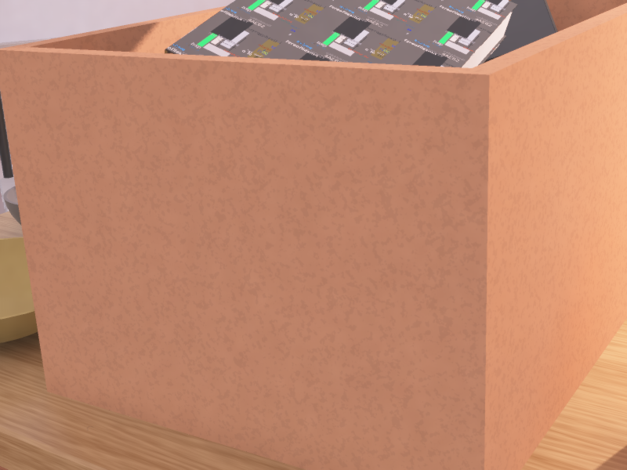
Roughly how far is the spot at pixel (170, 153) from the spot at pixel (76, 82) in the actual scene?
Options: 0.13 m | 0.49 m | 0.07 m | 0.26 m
0.07 m

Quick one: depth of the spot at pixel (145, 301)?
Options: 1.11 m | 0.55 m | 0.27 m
0.55 m

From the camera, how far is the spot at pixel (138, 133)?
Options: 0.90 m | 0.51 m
0.51 m

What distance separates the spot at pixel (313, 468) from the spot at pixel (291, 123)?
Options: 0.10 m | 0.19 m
0.19 m

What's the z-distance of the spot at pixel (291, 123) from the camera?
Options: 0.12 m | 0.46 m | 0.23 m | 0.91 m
0.46 m

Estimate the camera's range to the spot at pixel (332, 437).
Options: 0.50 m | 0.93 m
0.50 m

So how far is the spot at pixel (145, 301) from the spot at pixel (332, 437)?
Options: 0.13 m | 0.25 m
0.13 m

